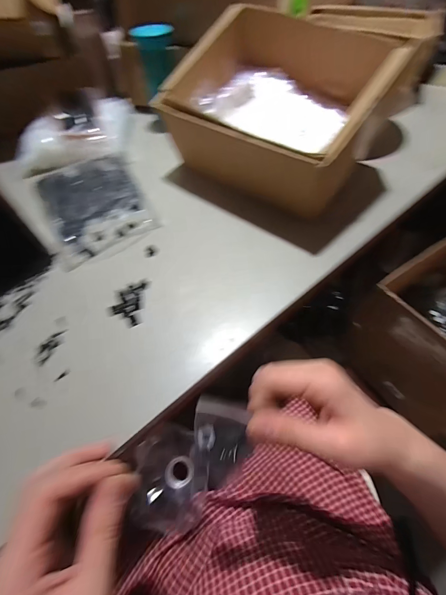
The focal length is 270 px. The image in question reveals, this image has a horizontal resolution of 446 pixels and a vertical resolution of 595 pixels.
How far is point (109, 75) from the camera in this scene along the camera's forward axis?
0.640 metres

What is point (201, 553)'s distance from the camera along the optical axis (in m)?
0.361

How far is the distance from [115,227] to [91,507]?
15.19 inches

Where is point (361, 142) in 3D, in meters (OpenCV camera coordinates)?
(0.216, -0.242, 0.418)

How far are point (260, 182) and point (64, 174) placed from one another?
0.357m

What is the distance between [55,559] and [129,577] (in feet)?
1.079

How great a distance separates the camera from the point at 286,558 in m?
0.305

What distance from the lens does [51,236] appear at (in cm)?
42.5

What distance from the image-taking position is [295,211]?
0.459 metres

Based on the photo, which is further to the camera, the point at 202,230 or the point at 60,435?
the point at 202,230

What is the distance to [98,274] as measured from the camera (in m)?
0.402

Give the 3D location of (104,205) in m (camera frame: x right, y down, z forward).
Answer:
(-0.183, -0.142, 0.414)

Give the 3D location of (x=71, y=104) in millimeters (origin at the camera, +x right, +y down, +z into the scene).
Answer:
(-325, -415, 575)

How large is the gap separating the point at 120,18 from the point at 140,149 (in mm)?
324

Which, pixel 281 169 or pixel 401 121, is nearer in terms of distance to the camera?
pixel 281 169

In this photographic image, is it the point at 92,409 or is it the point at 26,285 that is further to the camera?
the point at 26,285

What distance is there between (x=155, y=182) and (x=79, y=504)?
499mm

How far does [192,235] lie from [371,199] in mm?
322

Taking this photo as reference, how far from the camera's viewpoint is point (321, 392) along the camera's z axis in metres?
0.200

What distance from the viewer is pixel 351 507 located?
1.238ft

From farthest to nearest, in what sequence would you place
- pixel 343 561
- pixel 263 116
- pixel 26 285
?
pixel 263 116 → pixel 26 285 → pixel 343 561

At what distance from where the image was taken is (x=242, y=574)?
0.302 m

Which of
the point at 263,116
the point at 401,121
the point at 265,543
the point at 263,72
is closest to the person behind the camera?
the point at 265,543
